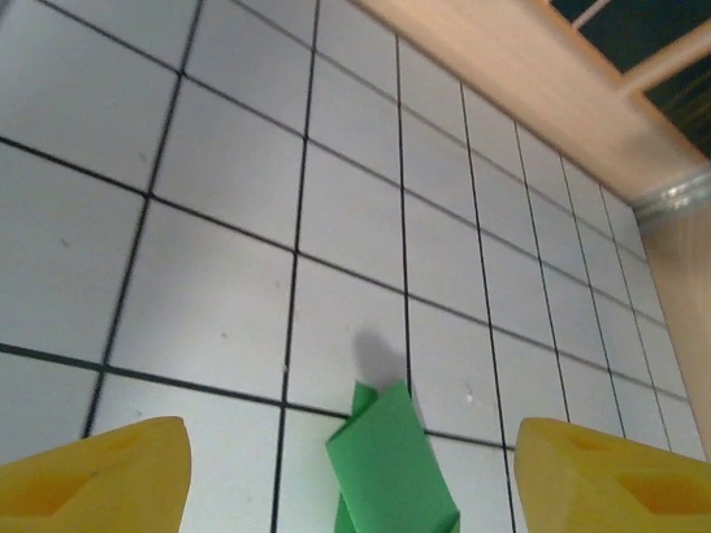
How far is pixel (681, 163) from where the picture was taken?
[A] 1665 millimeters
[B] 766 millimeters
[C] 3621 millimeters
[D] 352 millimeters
B
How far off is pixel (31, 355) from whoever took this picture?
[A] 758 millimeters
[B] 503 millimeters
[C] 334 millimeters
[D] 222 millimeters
D
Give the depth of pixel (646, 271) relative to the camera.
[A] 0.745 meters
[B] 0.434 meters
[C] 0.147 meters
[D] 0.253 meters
A
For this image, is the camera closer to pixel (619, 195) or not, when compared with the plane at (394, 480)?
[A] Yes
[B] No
B
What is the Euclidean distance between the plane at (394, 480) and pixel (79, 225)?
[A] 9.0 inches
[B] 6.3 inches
A
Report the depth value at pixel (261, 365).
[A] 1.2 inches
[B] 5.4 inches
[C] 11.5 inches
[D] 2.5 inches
C
